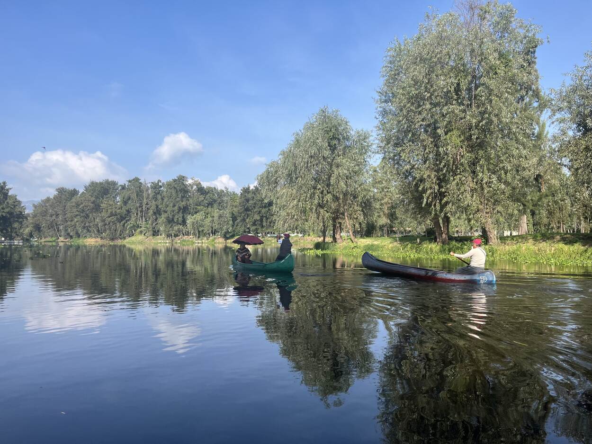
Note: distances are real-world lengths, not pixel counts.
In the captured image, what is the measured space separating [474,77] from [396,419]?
32.7 metres

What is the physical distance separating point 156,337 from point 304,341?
12.3 ft

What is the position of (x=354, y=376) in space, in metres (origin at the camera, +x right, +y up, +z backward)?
(1.02, -2.70, -7.19)

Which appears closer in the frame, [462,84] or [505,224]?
[462,84]

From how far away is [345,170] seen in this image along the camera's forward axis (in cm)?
4381

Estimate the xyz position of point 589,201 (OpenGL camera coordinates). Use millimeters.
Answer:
(22592, 1547, -31672)

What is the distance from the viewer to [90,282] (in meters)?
22.2

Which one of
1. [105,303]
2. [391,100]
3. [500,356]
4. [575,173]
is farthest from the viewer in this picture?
[391,100]

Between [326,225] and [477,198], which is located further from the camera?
[326,225]

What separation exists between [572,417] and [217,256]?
46028mm

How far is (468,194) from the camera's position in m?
31.1

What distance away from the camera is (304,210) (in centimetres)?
4631

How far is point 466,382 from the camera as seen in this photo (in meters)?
6.71

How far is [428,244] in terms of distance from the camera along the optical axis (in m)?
39.6

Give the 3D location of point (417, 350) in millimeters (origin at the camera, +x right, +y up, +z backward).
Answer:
(2527, -2675, -8570)

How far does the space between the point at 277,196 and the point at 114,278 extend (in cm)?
2996

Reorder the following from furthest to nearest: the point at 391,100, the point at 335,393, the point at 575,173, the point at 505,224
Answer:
the point at 505,224 > the point at 391,100 > the point at 575,173 > the point at 335,393

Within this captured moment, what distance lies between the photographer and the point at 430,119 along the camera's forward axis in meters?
31.9

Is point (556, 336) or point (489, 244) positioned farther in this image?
point (489, 244)

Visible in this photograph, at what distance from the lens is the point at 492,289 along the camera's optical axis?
55.5ft

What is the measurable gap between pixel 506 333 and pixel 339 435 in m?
6.42

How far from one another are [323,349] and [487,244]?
31.7 m

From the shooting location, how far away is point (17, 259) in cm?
4319
